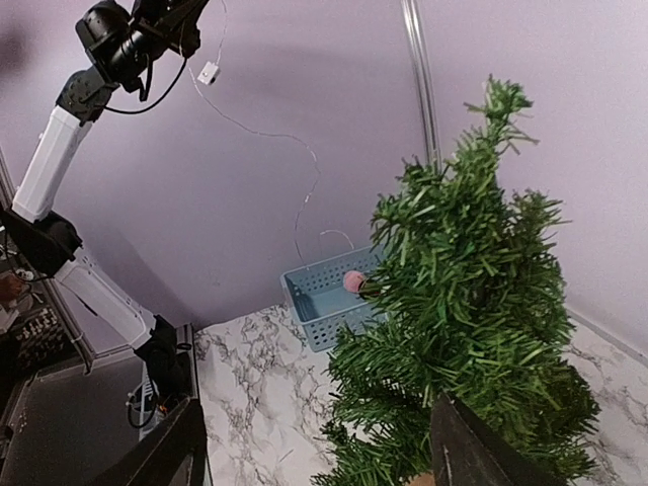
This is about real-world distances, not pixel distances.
[request] Measure the spot at pixel (x=442, y=106) to the spot at pixel (x=353, y=405), straight line. Reply in plain English.
[reply] The spot at pixel (x=442, y=106) and the spot at pixel (x=353, y=405) sit about 79.0 centimetres from each other.
[request] What depth does the camera see the spot at pixel (x=410, y=191) at? Reply in plain English.
[reply] The depth of the spot at pixel (x=410, y=191) is 17.8 centimetres.
[request] What's the range from the camera to the spot at pixel (x=442, y=106)? Reply in plain English.
[reply] The photo places the spot at pixel (x=442, y=106) at a depth of 80.1 centimetres.
[request] So is the spot at pixel (x=500, y=160) further from the camera than 140 centimetres, would you say?
[reply] Nope.
